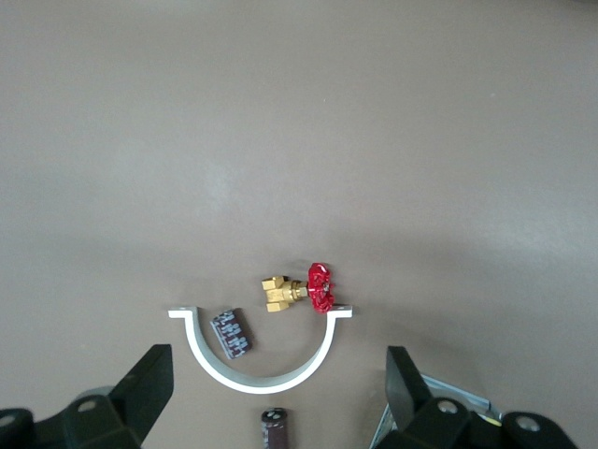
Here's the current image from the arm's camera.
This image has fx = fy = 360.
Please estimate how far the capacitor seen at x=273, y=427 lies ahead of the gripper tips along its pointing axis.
about 209 millimeters
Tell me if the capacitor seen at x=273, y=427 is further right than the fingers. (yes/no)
no
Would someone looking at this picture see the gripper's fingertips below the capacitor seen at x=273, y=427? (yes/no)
no
